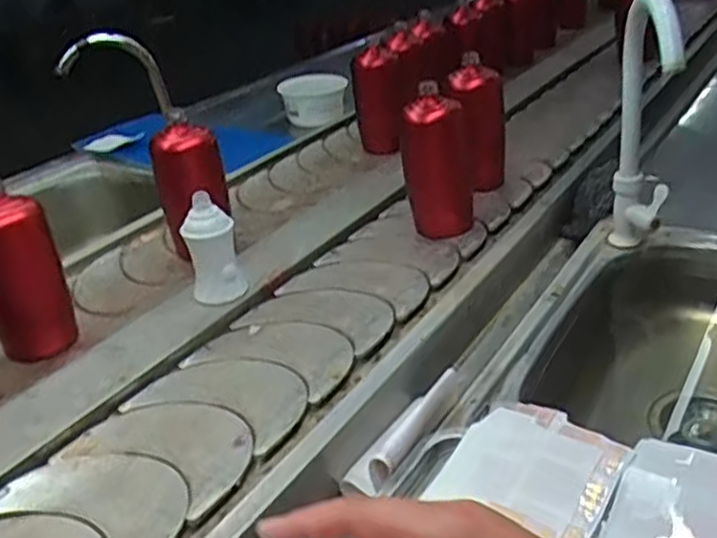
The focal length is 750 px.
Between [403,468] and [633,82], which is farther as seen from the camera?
[633,82]

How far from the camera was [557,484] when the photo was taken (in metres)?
0.56

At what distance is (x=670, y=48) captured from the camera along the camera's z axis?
2.716 ft

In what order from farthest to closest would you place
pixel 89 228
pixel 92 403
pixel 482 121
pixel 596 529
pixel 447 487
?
pixel 89 228, pixel 482 121, pixel 92 403, pixel 447 487, pixel 596 529

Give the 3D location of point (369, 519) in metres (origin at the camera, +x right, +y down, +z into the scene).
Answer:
(0.004, 0.101, 0.303)

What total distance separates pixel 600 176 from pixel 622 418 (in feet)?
1.06

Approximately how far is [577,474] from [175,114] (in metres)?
0.67

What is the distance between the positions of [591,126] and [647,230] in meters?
0.45

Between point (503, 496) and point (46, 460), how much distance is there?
1.278ft

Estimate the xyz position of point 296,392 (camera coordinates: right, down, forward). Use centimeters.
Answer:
(-5.7, 11.5, 70.0)

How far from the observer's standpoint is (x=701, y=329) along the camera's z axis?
851 mm

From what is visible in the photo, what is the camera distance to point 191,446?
652 millimetres

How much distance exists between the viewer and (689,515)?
50.4 cm

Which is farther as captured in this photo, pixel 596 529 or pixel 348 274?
pixel 348 274

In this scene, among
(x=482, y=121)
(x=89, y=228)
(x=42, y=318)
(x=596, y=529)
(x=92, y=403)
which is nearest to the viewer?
(x=596, y=529)

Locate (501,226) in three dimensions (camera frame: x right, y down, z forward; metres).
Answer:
(0.190, -0.057, 0.991)

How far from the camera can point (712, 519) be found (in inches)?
19.66

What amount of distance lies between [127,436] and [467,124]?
598 millimetres

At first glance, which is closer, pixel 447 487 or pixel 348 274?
pixel 447 487

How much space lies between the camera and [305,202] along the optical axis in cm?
115.3

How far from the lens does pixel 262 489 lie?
0.58 metres

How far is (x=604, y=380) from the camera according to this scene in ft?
3.15

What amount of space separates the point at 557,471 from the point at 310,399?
0.23 metres
